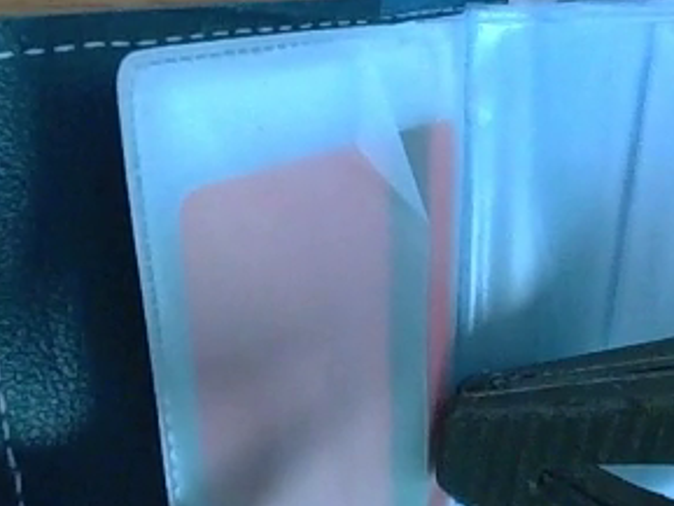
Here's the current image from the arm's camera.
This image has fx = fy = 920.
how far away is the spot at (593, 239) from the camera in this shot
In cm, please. That's 14.6 centimetres.
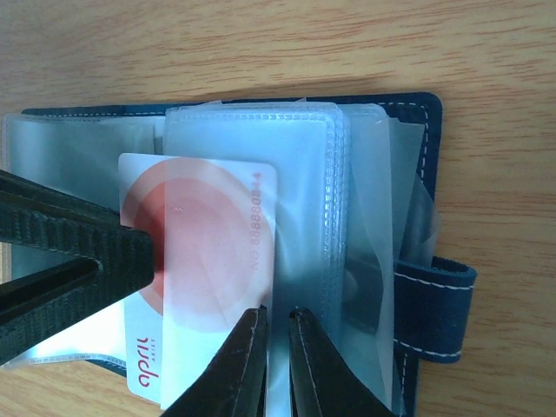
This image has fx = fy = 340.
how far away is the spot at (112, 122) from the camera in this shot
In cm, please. That's 11.8 centimetres.
